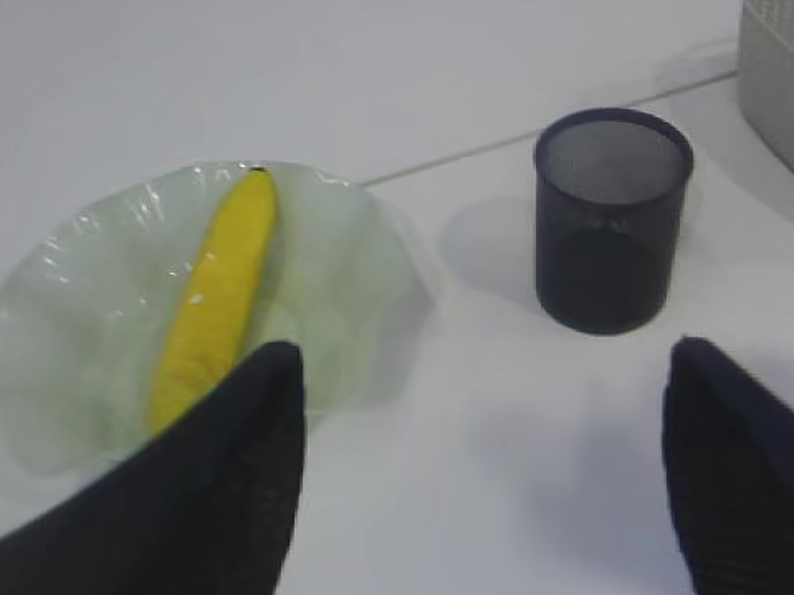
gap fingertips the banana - 33cm.
